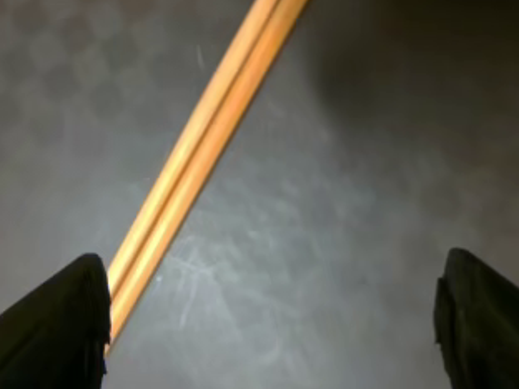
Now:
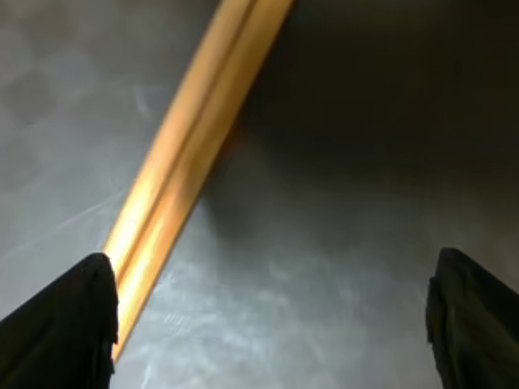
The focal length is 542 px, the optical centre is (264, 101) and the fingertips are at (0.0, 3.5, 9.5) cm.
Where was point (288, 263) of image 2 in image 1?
[299, 180]
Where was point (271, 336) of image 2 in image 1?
[283, 235]
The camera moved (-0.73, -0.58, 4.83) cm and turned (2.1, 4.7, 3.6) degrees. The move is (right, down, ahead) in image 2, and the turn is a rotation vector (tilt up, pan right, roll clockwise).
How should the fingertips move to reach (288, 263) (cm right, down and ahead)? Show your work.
Match in image 1: (299, 180)
Lens distortion: small
Corrected for the turn = (299, 180) rotated by (-2.1, -4.7, -3.6) degrees = (260, 199)
Parallax in y = 199 - 263 = -64 px
Pixels from centre = 199 - 101 = 98 px
Depth = (focal length * move down - pixels from centre * move ahead) / parallax = (542 * (-0.58) - 98 * 4.83) / (-64) = (-314.36 - 473.34) / (-64) = -787.7 / (-64) = 12.3 cm
Right of the camera = (x - centre x) * depth / focal length = (288 - 264) * 12.3 / 542 = 0.5 cm
Down from the camera = (y - centre y) * depth / focal length = (263 - 101) * 12.3 / 542 = 3.7 cm
Offset = (right, down, depth) - fingertips = (0.5, 3.7, 12.3) - (0.0, 3.5, 9.5) = (0.5, 0.2, 2.8) cm
Would the fingertips close on that exact spot? no
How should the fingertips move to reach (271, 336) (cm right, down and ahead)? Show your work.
Match in image 1: (283, 235)
Lens distortion: small
Corrected for the turn = (283, 235) rotated by (-2.1, -4.7, -3.6) degrees = (248, 256)
Parallax in y = 256 - 336 = -80 px
Pixels from centre = 256 - 101 = 155 px
Depth = (focal length * move down - pixels from centre * move ahead) / parallax = (542 * (-0.58) - 155 * 4.83) / (-80) = (-314.36 - 748.65) / (-80) = -1063.01 / (-80) = 13.3 cm
Right of the camera = (x - centre x) * depth / focal length = (271 - 264) * 13.3 / 542 = 0.2 cm
Down from the camera = (y - centre y) * depth / focal length = (336 - 101) * 13.3 / 542 = 5.8 cm
Offset = (right, down, depth) - fingertips = (0.2, 5.8, 13.3) - (0.0, 3.5, 9.5) = (0.2, 2.3, 3.8) cm
Would the fingertips close on that exact spot? no
